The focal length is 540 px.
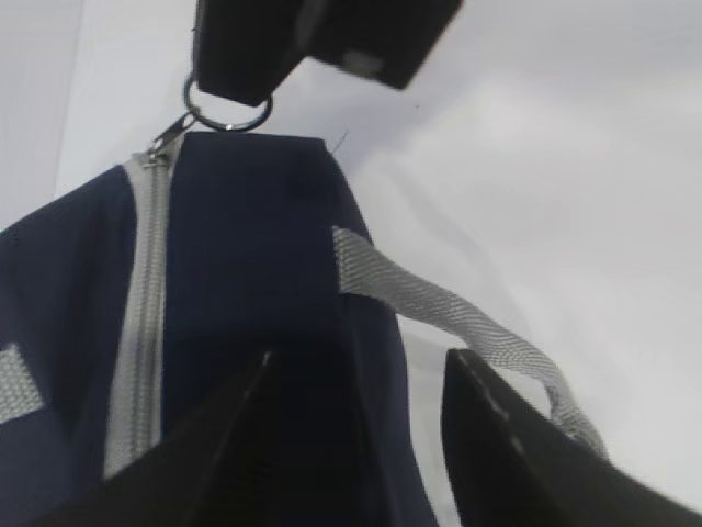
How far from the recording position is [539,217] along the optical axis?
28.7 centimetres

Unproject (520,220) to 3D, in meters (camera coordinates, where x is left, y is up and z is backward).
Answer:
(-0.091, 0.014, -0.291)

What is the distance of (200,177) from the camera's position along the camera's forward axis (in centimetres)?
16.6

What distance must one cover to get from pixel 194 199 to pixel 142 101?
378 mm

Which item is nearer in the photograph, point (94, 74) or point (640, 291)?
point (640, 291)

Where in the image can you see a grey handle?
(440, 302)

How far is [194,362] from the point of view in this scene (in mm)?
135

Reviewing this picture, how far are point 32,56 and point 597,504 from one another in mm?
624

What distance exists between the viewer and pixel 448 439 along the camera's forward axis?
11.3 centimetres

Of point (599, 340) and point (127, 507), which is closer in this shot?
point (127, 507)

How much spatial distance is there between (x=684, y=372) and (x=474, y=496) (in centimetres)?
19.4

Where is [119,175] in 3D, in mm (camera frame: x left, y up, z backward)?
(74, 23, -173)

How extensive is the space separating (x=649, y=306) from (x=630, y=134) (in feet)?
0.283

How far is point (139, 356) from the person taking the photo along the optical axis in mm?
140

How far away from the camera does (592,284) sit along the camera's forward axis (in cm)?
26.7

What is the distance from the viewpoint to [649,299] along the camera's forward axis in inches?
10.00

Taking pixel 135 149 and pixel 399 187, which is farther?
pixel 135 149

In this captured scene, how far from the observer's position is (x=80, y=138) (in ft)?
1.736
